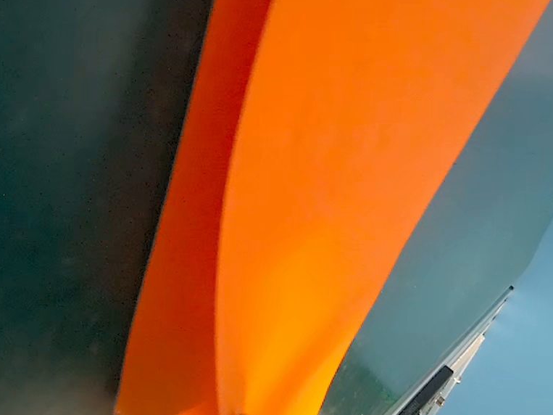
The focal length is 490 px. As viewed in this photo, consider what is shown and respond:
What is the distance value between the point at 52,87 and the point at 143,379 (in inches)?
2.25

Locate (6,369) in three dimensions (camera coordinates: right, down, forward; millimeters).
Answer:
(-36, 20, 64)

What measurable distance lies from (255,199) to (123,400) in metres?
0.042

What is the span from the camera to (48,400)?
0.075m

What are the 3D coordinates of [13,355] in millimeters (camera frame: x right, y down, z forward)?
(-35, 18, 64)

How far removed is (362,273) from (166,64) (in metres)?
0.105

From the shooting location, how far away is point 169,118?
62mm

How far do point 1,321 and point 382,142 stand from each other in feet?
0.268

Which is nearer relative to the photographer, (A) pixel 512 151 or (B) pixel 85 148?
(B) pixel 85 148

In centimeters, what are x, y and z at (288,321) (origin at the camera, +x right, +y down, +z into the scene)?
(0.2, 2.5, 12.1)

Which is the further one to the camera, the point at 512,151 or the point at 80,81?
the point at 512,151

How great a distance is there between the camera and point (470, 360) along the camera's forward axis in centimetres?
67.5

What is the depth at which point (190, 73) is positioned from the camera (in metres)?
0.060

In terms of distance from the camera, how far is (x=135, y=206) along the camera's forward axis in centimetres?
6.6

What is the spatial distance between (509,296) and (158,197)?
657 mm

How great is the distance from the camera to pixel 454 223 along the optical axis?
0.746 ft

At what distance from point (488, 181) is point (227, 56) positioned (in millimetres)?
202

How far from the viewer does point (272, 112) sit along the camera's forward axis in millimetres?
74

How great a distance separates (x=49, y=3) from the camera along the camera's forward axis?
0.042 meters

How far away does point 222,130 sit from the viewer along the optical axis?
0.223 feet
